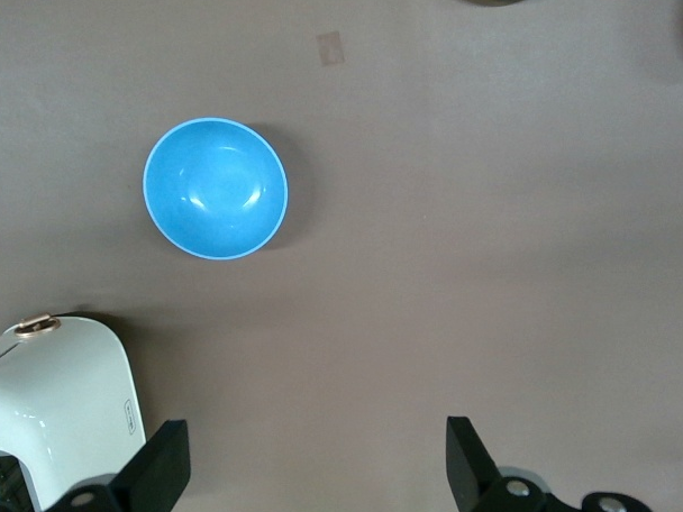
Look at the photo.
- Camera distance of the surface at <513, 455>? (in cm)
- Around 58.7 cm
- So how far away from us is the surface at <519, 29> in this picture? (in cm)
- Around 44.6 cm
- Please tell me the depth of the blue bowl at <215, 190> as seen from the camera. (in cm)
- Around 45.7 cm
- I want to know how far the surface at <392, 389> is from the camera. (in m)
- Around 0.546 m
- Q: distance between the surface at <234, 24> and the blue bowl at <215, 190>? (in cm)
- Around 16.4 cm
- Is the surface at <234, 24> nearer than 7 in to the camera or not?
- No
